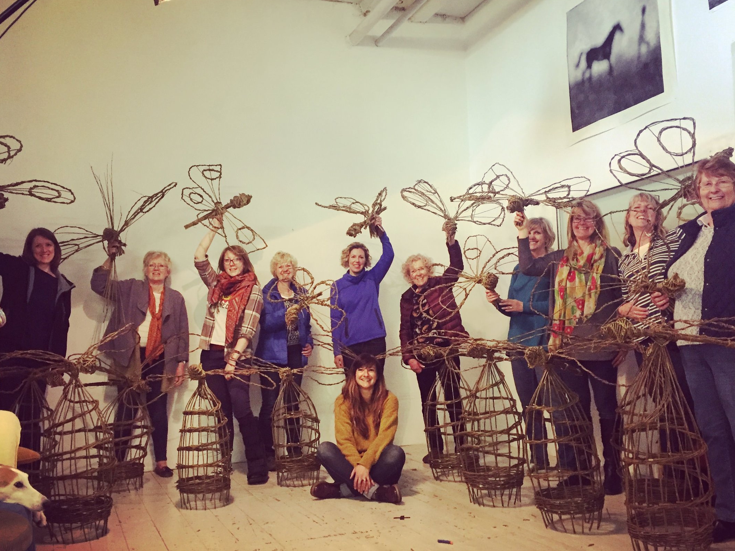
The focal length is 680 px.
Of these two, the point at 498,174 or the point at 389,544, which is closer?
the point at 389,544

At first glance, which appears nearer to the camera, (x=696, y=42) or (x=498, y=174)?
(x=696, y=42)

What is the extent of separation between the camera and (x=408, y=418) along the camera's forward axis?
5724 mm

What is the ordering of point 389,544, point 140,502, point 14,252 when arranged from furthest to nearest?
1. point 14,252
2. point 140,502
3. point 389,544

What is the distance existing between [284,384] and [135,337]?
3.54ft

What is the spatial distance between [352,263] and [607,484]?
227cm

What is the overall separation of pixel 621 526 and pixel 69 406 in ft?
9.43

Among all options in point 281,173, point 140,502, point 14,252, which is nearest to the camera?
point 140,502

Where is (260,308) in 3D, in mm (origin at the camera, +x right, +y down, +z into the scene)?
(-720, 224, 4545)

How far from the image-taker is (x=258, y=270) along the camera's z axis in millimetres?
5406

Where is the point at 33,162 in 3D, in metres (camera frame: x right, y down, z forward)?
(-2.39, -0.81, 4.82)

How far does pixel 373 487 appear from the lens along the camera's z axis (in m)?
3.75

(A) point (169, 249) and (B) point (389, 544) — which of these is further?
(A) point (169, 249)

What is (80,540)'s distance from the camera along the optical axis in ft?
10.2

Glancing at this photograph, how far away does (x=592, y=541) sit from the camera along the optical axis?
114 inches

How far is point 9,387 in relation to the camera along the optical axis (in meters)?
3.86

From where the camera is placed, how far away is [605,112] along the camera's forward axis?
4600 mm

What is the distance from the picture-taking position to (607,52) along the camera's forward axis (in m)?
4.58

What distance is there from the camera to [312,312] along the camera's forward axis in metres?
5.25

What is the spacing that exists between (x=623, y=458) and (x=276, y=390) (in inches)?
108

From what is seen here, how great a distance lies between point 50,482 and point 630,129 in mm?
3911

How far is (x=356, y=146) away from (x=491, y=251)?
146cm

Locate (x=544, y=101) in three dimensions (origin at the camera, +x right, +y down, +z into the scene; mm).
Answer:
(1343, -1316, 5213)
